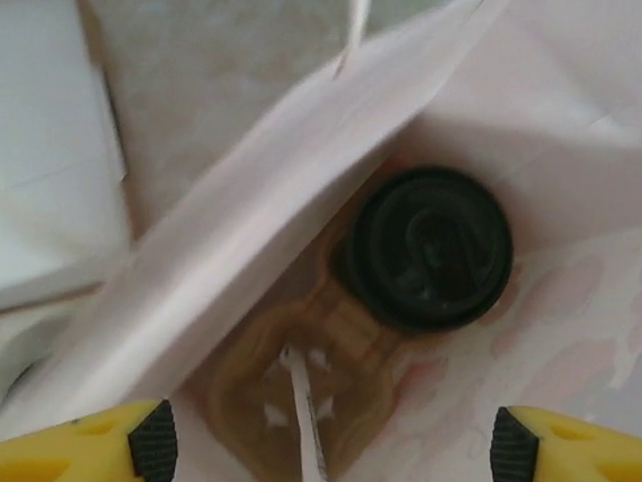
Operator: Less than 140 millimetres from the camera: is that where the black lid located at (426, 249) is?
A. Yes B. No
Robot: B. No
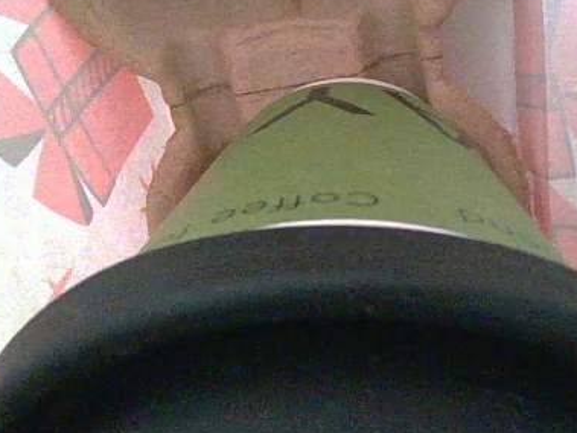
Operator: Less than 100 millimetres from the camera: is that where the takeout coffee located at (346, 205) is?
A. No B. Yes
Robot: B. Yes
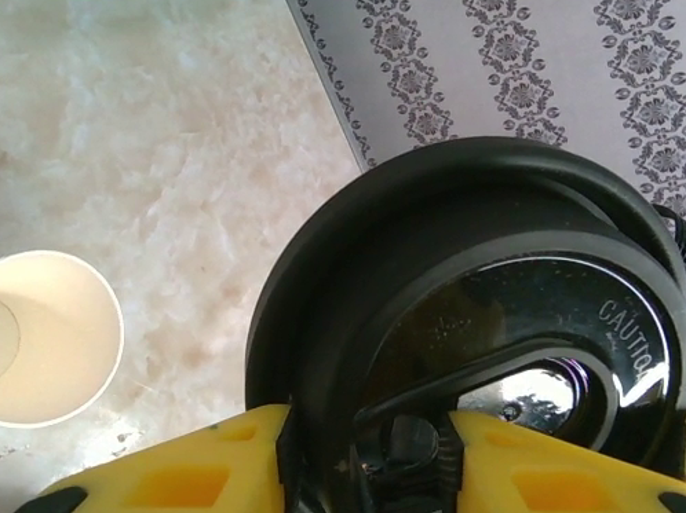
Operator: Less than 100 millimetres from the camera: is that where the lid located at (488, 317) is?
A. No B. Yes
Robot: B. Yes
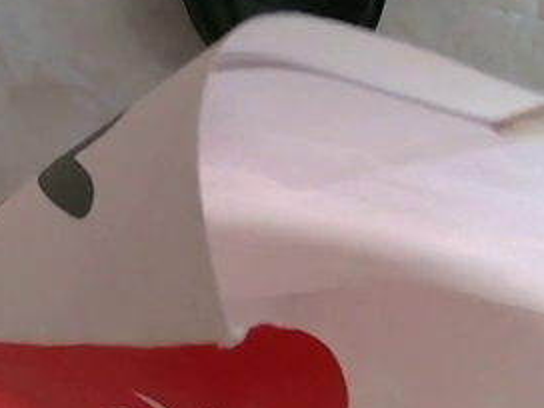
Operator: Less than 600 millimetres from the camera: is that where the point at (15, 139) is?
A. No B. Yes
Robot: B. Yes
